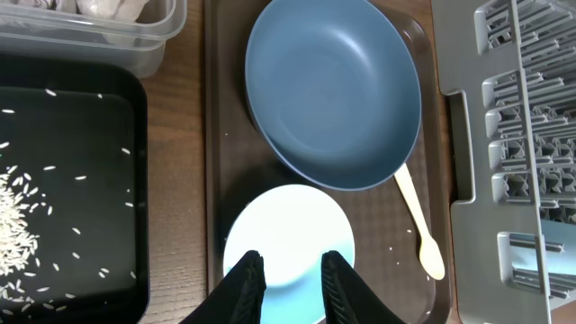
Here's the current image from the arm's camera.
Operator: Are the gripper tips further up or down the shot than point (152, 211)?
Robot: Down.
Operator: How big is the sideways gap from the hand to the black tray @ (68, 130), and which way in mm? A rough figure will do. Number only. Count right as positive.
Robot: -169
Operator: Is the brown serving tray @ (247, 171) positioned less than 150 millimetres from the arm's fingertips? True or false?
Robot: False.
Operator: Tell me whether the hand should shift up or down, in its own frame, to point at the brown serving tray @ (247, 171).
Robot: down
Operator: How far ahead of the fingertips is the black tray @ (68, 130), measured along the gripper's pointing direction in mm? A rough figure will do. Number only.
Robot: 138
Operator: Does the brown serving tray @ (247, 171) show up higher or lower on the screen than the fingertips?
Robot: Higher.
